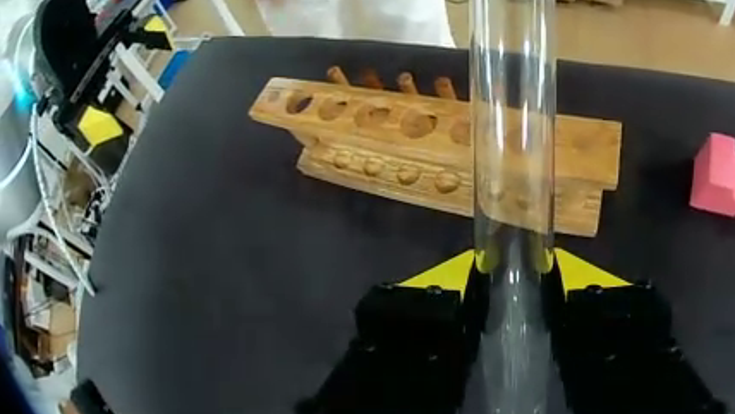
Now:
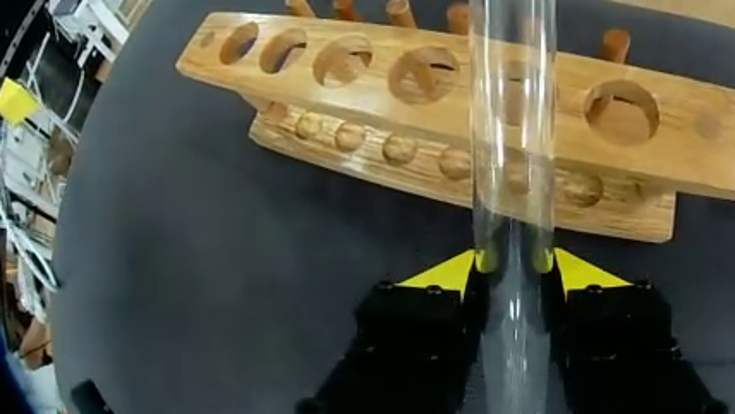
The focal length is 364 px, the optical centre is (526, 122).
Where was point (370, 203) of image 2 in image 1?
[387, 212]
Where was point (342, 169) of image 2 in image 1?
[368, 189]
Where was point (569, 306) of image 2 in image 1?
on the gripper
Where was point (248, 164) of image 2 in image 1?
[292, 188]
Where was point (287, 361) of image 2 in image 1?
[319, 329]
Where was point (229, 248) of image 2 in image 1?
[277, 248]
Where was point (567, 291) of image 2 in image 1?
on the gripper
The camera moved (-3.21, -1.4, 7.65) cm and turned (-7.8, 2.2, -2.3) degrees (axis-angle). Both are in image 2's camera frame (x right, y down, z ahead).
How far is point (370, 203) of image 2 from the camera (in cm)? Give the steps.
Same point in image 1: (387, 212)
Lens distortion: too large to triangulate
Depth ≈ 17.0 cm
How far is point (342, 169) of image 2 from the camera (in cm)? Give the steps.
Same point in image 1: (368, 189)
Lens distortion: too large to triangulate
Depth ≈ 17.0 cm
